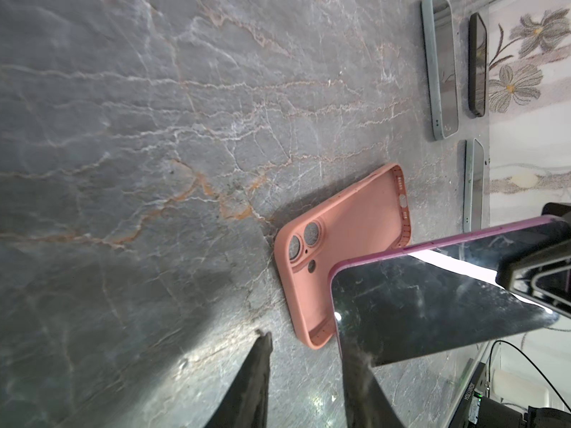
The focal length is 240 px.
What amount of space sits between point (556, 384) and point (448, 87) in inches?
27.52

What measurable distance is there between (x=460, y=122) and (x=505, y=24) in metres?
0.414

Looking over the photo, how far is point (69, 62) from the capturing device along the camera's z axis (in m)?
0.083

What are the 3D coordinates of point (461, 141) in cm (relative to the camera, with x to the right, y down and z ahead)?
(28.0, -10.7, 35.2)

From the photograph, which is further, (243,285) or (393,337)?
(393,337)

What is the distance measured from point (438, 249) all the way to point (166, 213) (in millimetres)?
140

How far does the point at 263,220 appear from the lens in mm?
129

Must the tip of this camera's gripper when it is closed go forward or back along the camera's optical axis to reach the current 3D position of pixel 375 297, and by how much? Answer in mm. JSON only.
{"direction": "forward", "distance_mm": 43}

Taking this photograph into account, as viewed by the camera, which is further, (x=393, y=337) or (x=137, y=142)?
(x=393, y=337)

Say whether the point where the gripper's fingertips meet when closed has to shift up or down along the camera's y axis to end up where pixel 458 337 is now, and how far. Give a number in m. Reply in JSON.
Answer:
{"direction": "down", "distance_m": 0.023}

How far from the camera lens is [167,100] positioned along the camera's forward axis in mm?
100

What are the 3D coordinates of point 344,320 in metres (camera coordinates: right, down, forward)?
(0.036, 0.060, 0.141)

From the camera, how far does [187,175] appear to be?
10.5 cm

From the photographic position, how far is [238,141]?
0.119 metres

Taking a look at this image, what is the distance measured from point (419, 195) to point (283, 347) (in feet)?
0.688

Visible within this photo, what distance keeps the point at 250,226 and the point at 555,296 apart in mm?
179

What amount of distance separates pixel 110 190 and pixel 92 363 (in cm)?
5.5

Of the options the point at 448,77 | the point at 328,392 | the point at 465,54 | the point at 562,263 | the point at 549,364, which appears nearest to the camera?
the point at 562,263

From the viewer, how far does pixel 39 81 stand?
79 millimetres

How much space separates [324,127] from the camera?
0.157m

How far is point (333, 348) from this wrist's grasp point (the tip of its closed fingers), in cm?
8.5

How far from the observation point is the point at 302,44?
143 mm

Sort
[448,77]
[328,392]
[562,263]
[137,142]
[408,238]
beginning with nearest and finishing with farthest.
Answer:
1. [137,142]
2. [562,263]
3. [328,392]
4. [408,238]
5. [448,77]

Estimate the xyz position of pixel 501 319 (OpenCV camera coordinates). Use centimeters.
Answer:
(13.6, 6.2, 13.9)

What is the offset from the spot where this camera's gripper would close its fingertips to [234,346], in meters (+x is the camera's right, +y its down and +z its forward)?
(-0.032, 0.010, 0.025)

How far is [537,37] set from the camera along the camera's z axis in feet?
1.558

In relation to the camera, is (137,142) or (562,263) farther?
(562,263)
